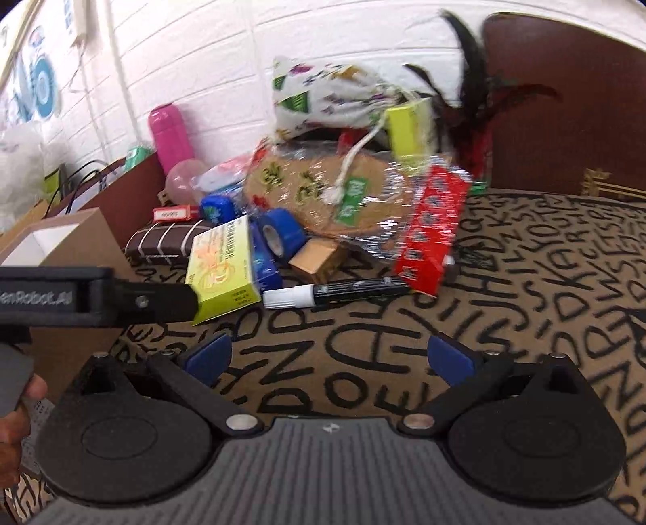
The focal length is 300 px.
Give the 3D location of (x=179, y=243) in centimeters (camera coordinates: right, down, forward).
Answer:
(-18.0, -2.2, 32.6)

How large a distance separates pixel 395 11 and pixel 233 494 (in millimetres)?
450

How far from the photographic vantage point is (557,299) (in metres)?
0.20

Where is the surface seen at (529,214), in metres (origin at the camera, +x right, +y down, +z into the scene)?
(0.235, -0.056, 0.301)

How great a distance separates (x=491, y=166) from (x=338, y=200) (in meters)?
0.25

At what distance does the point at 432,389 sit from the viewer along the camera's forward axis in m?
0.17

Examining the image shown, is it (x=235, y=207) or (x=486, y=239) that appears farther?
(x=235, y=207)

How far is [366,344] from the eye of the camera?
21.0 cm

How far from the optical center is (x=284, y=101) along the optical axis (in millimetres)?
274

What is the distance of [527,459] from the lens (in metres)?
0.04

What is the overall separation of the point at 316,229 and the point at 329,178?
0.05 m

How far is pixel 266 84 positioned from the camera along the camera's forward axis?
0.40m

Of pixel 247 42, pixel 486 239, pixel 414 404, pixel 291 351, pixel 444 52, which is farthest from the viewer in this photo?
pixel 247 42

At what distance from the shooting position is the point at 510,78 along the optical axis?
0.28 m

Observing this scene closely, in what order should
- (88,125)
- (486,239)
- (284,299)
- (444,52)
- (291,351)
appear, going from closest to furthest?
(291,351) → (284,299) → (486,239) → (444,52) → (88,125)

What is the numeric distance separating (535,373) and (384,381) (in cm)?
12.4

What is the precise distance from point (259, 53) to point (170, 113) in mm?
184

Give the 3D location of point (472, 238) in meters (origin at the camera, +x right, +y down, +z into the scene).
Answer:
(0.143, -0.024, 0.285)

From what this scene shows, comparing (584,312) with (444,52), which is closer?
(584,312)

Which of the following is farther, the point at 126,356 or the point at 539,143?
the point at 539,143

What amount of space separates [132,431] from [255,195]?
314mm

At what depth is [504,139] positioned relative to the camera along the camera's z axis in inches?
12.90

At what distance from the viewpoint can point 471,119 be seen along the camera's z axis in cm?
32.4
